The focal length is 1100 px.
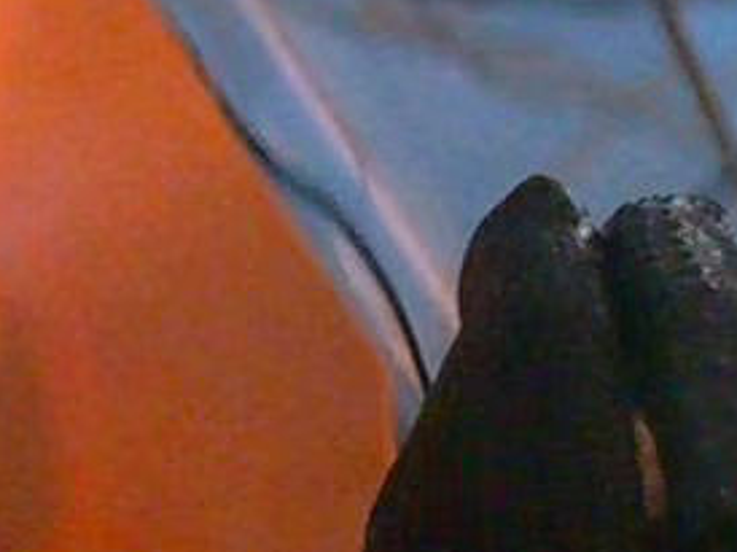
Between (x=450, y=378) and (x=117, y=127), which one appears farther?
(x=117, y=127)

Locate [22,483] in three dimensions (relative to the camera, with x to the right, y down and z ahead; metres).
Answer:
(-0.071, 0.043, 0.244)

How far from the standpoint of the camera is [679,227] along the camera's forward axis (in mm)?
83

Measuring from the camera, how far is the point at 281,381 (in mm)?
280

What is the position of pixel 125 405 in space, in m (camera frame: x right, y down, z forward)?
(-0.055, 0.029, 0.265)

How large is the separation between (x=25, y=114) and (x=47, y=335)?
0.050 m

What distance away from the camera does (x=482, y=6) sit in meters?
0.482

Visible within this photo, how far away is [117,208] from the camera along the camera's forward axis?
26.8 cm

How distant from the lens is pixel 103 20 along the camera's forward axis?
0.254 meters

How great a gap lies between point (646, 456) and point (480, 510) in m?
0.011

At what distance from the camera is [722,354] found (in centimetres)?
6.8

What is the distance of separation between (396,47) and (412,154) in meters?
0.058

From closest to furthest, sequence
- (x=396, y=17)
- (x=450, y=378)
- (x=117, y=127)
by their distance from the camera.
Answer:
(x=450, y=378) < (x=117, y=127) < (x=396, y=17)

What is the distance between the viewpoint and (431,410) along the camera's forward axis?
0.071 metres

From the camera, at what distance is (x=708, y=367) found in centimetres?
6.7

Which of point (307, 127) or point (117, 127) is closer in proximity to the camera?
point (117, 127)

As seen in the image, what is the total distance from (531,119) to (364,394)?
268mm

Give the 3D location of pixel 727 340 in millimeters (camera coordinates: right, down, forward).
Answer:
(23, 4, 69)

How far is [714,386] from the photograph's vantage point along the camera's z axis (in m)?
0.066

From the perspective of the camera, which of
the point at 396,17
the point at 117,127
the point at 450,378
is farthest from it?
the point at 396,17

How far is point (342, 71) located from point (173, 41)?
23.6 centimetres
